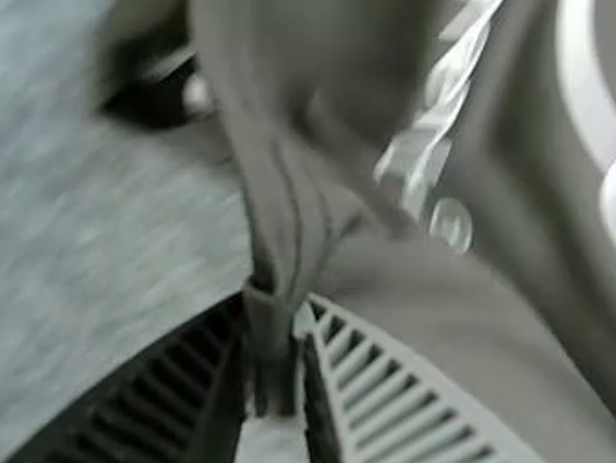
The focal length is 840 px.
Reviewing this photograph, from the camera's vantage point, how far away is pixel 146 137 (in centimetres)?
19.2

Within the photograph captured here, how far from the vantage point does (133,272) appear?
19.4 centimetres

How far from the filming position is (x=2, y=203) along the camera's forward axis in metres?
0.189

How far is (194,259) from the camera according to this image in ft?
0.641

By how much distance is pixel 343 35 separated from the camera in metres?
0.182

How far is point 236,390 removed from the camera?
0.119 meters

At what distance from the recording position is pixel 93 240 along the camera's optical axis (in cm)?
19.2

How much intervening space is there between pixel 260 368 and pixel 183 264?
0.074m

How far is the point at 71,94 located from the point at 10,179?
0.024m

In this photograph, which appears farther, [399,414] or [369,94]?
[369,94]

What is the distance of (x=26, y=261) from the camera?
190 millimetres

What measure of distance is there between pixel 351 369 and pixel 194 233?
0.092 metres

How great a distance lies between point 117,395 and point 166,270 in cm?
9.1

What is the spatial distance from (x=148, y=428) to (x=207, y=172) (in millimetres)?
101

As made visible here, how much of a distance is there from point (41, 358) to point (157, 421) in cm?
10.1

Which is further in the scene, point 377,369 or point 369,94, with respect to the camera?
point 369,94

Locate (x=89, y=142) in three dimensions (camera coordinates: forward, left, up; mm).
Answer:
(191, 50, 20)

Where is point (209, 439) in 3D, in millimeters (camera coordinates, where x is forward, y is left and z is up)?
(104, 12, -25)

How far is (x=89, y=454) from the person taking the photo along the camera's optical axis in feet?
0.311

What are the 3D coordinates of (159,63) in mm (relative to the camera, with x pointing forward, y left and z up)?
(178, 32, 36)
